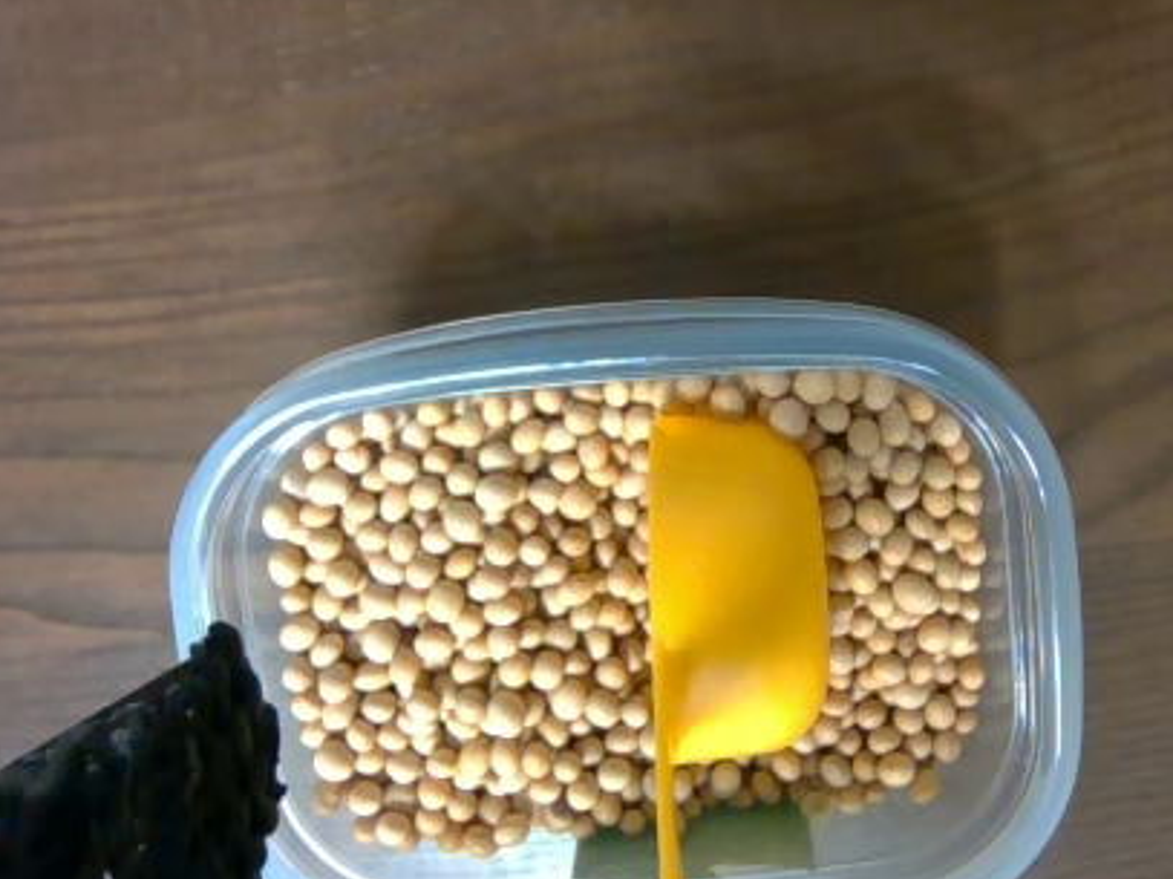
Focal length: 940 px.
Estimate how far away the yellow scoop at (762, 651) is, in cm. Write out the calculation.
Physical size ~ 3.1 cm
Endpoints: (652, 651), (825, 651)
Size in pixels = 825 - 652 = 173 px
Depth = focal length * physical size / size in pixels = 940 * 3.1 / 173 = 16.8 cm
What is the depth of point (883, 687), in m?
0.185
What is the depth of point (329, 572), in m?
0.179
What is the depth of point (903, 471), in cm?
17.7
